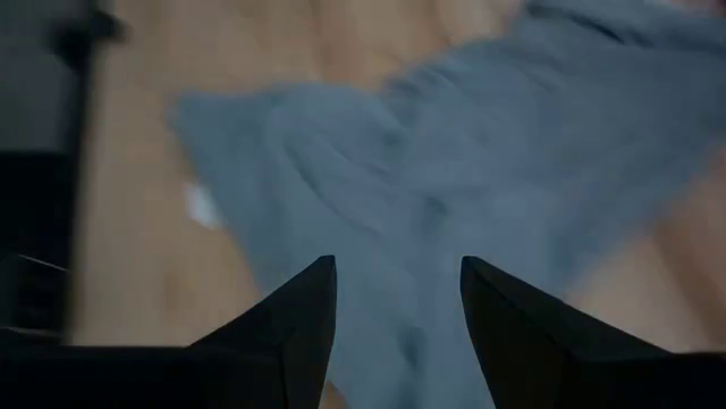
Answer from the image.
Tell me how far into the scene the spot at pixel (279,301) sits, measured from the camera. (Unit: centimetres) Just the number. 7.4
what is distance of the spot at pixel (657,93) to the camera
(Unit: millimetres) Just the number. 375
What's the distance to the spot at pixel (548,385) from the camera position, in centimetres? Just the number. 6.3
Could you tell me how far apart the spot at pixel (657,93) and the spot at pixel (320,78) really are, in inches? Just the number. 13.6
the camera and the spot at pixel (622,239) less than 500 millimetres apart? Yes.
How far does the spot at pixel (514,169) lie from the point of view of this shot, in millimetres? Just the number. 316
